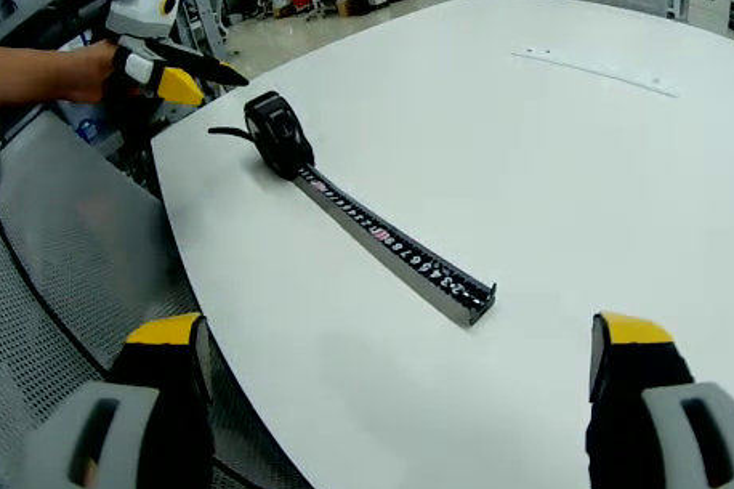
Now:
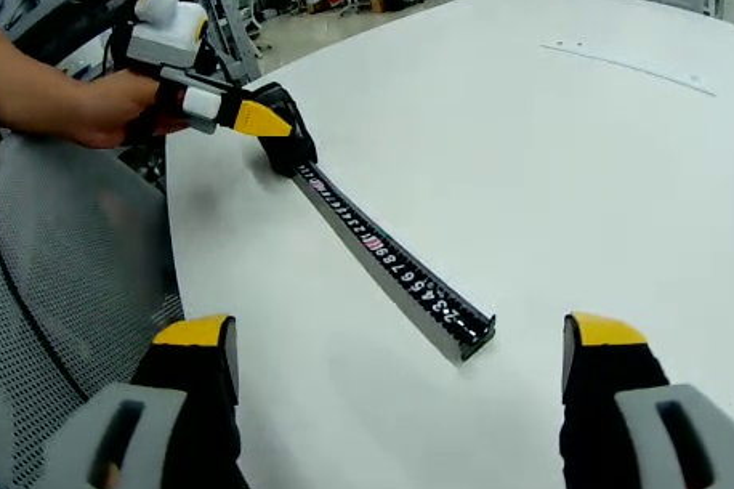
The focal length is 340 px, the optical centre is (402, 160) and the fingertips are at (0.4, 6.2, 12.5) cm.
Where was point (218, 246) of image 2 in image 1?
[224, 246]
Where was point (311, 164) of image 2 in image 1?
[310, 166]
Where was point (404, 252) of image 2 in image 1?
[410, 240]
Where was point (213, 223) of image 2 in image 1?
[217, 226]
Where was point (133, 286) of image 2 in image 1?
[146, 287]
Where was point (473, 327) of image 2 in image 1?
[479, 297]
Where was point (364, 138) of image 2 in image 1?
[357, 142]
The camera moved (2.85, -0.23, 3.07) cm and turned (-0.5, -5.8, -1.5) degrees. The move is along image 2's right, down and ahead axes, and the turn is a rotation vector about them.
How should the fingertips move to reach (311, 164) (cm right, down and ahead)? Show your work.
Same point in image 1: (310, 166)
Lens distortion: small
With the camera's turn undone = (310, 166) rotated by (0.5, 5.8, 1.5) degrees = (346, 161)
Disparity in x = 346 - 311 = 35 px
Pixels from centre = 346 - 402 = -56 px
Depth = (focal length × move right - pixels from centre × move ahead) / disparity = (340 × 2.85 - (-56) × 3.07) / 35 = (969 - (-171.92)) / 35 = 1140.92 / 35 = 32.6 cm
Right of the camera ≈ -8.9 cm
Down from the camera ≈ 0.4 cm
From the fingertips = (right, down, depth) - fingertips = (-8.9, 0.4, 32.6) - (0.4, 6.2, 12.5) = (-9.3, -5.8, 20.1) cm
Between the fingers? no
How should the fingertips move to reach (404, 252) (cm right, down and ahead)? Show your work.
Same point in image 1: (410, 240)
Lens distortion: small
With the camera's turn undone = (410, 240) rotated by (0.5, 5.8, 1.5) degrees = (443, 238)
Disparity in x = 443 - 404 = 39 px
Pixels from centre = 443 - 402 = 41 px
Depth = (focal length × move right - pixels from centre × move ahead) / disparity = (340 × 2.85 - 41 × 3.07) / 39 = (969 - 125.87) / 39 = 843.13 / 39 = 21.6 cm
Right of the camera ≈ 0.2 cm
Down from the camera ≈ 6.0 cm
From the fingertips = (right, down, depth) - fingertips = (0.2, 6.0, 21.6) - (0.4, 6.2, 12.5) = (-0.2, -0.2, 9.1) cm
Between the fingers? no
